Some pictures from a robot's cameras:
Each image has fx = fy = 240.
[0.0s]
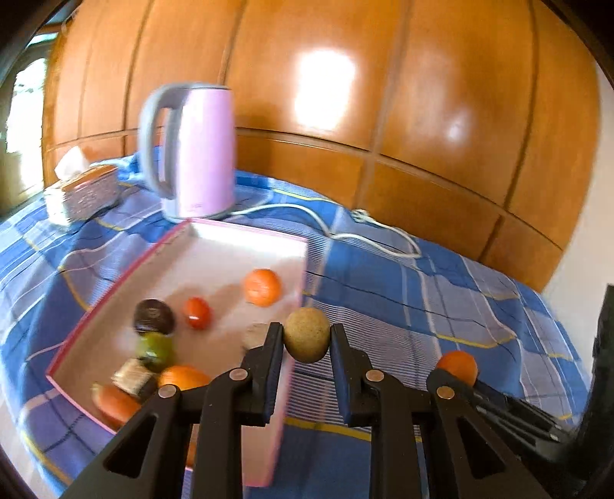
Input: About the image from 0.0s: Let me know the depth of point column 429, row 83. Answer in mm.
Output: 345
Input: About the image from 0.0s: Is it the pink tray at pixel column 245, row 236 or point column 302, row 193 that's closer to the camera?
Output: pink tray at pixel column 245, row 236
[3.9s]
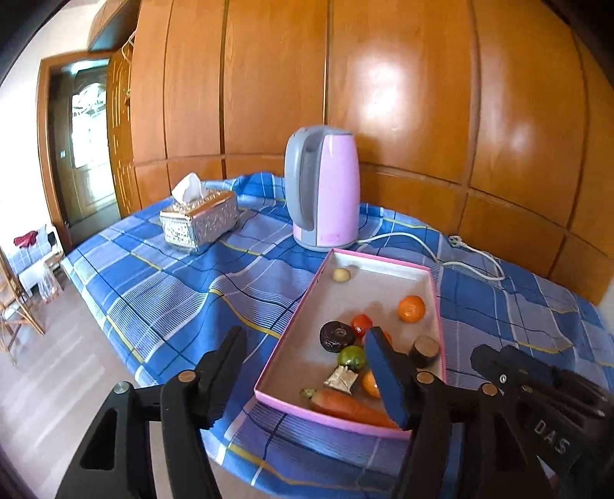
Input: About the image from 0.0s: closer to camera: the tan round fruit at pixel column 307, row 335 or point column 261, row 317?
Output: tan round fruit at pixel column 307, row 335
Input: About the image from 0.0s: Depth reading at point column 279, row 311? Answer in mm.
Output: 245
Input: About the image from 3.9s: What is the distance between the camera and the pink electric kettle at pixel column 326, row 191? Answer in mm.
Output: 412
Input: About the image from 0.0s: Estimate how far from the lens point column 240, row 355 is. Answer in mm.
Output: 191
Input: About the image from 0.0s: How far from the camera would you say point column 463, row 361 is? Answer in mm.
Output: 137
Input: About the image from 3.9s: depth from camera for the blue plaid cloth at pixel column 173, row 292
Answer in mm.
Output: 355
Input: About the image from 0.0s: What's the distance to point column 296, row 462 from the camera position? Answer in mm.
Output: 124
